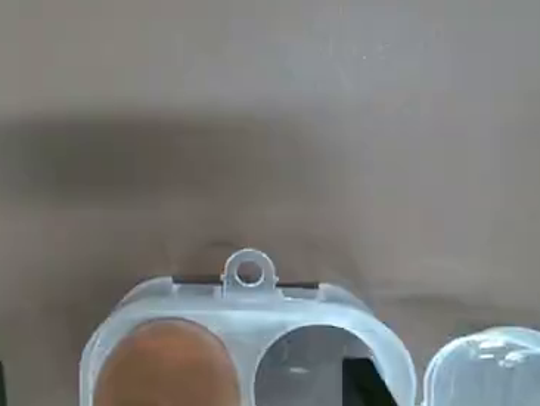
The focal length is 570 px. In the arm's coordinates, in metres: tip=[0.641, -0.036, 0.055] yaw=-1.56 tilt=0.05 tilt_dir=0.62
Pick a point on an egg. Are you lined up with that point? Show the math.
Egg: at (165, 397)
Where the gripper would land: (181, 350)
Offset right in the image ≈ -0.004 m
Offset up in the image ≈ -0.011 m
Image right, in the arm's axes = (cos(yaw), sin(yaw)) = (cos(-1.56), sin(-1.56)) = (0.011, -1.000)
Image up, in the arm's axes = (-sin(yaw), cos(yaw)) = (1.000, 0.011)
Move = offset right * image right + offset up * image up = -0.004 * (0.011, -1.000) + (-0.011) * (1.000, 0.011) = (-0.011, 0.004) m
Goal = tip + move = (0.641, -0.036) + (-0.011, 0.004) = (0.630, -0.032) m
Distance to move = sqrt((-0.011)^2 + 0.004^2) = 0.012 m
Lined up (within 0.02 m)? 0.012 < 0.02, so yes
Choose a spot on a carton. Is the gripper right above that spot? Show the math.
Carton: at (247, 375)
Where the gripper would land: (181, 350)
Offset right in the image ≈ 0.019 m
Offset up in the image ≈ -0.014 m
Image right, in the arm's axes = (cos(yaw), sin(yaw)) = (cos(-1.56), sin(-1.56)) = (0.011, -1.000)
Image up, in the arm's axes = (-sin(yaw), cos(yaw)) = (1.000, 0.011)
Move = offset right * image right + offset up * image up = 0.019 * (0.011, -1.000) + (-0.014) * (1.000, 0.011) = (-0.014, -0.019) m
Goal = tip + move = (0.641, -0.036) + (-0.014, -0.019) = (0.627, -0.055) m
Distance to move = sqrt((-0.014)^2 + (-0.019)^2) = 0.024 m
Lined up (within 0.02 m)? 0.024 >= 0.02, so no
